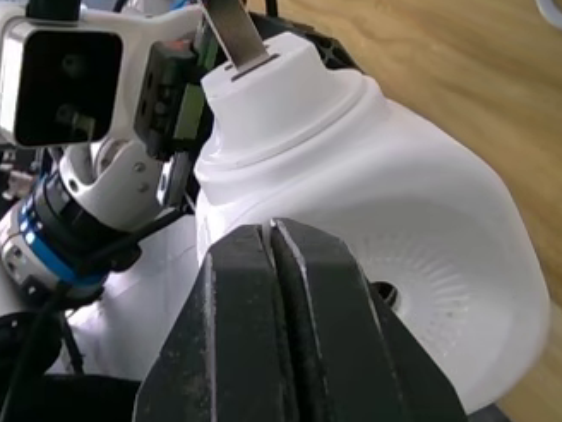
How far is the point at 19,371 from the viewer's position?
13.29 inches

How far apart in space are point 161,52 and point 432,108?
204 millimetres

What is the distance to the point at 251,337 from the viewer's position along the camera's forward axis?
6.8cm

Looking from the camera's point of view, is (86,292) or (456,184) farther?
(86,292)

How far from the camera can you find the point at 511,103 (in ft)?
1.18

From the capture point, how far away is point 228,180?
0.395 ft

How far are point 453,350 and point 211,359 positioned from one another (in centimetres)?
8.0

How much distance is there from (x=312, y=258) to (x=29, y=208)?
0.30 meters

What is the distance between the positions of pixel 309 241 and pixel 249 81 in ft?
0.15

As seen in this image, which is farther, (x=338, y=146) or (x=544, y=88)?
(x=544, y=88)

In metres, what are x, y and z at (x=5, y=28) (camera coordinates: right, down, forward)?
(-0.098, -0.065, 0.226)

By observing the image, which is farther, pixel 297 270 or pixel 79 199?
pixel 79 199

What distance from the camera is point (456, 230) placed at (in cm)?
11.6

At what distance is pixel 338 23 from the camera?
489mm

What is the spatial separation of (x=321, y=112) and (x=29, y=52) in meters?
0.14

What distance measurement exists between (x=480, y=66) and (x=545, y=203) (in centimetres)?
9.1

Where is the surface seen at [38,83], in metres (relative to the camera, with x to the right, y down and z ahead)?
(-0.087, -0.045, 0.230)

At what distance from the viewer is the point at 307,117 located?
0.389 ft

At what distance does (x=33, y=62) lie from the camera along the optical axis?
0.23 m

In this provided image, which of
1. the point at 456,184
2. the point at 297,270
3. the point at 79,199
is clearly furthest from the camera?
the point at 79,199

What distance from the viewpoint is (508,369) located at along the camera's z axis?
0.459 feet

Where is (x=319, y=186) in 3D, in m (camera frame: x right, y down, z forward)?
(0.006, -0.004, 0.110)

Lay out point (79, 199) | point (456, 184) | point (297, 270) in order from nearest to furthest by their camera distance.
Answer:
point (297, 270)
point (456, 184)
point (79, 199)
